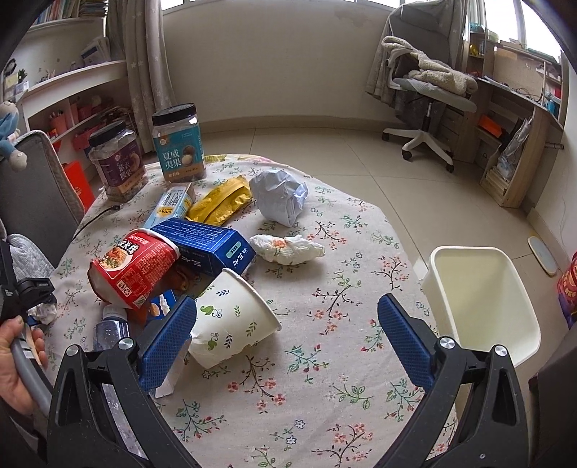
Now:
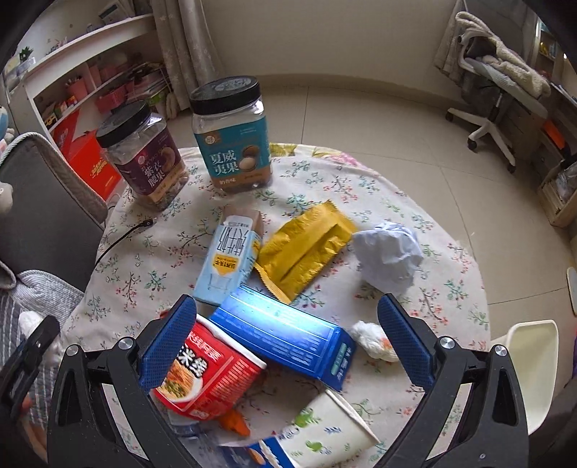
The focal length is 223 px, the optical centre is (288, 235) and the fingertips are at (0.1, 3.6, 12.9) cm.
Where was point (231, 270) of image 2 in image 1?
[168, 214]
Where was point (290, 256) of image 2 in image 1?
[210, 208]
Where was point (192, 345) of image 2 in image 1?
[131, 239]
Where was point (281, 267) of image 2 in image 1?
[203, 215]
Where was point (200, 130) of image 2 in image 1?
[157, 135]
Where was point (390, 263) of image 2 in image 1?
[272, 190]
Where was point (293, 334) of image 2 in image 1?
[199, 232]
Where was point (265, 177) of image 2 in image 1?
[200, 171]
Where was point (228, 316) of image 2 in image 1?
[159, 227]
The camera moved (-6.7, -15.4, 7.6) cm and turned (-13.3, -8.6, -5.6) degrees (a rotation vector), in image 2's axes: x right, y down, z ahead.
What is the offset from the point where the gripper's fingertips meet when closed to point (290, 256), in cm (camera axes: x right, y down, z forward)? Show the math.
Match in image 1: (210, 208)
Lens distortion: small
Without the rotation = (210, 208) rotated by (13.3, 8.6, 5.6) degrees = (248, 149)
Shift in y = 149 − 256 = -107 px
Pixels from centre = 149 − 235 = -86 px
Depth = (focal length × move down − pixels from centre × move ahead) ÷ shift = (223 × (-15.4) − (-86) × 7.6) ÷ (-107) = (-3434.2 − (-653.6)) ÷ (-107) = -2780.6 ÷ (-107) = 26.0 cm
Right of the camera = (x − centre x) × depth ÷ focal length = (290 − 288) × 26.0 ÷ 223 = 0.2 cm
Down from the camera = (y − centre y) × depth ÷ focal length = (256 − 235) × 26.0 ÷ 223 = 2.4 cm
From the fingertips = (right, down, depth) − fingertips = (0.2, 2.4, 26.0) − (0.1, 3.6, 12.9) = (0.1, -1.2, 13.1) cm
Between the fingers? no
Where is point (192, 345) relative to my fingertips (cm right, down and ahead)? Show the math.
Match in image 1: (131, 239)
Lens distortion: too large to triangulate
Estimated depth ≈ 15.7 cm
Right of the camera ≈ -8.0 cm
Down from the camera ≈ 9.1 cm
From the fingertips = (right, down, depth) − fingertips = (-8.0, 9.1, 15.7) − (0.1, 3.6, 12.9) = (-8.1, 5.5, 2.8) cm
Between the fingers? no
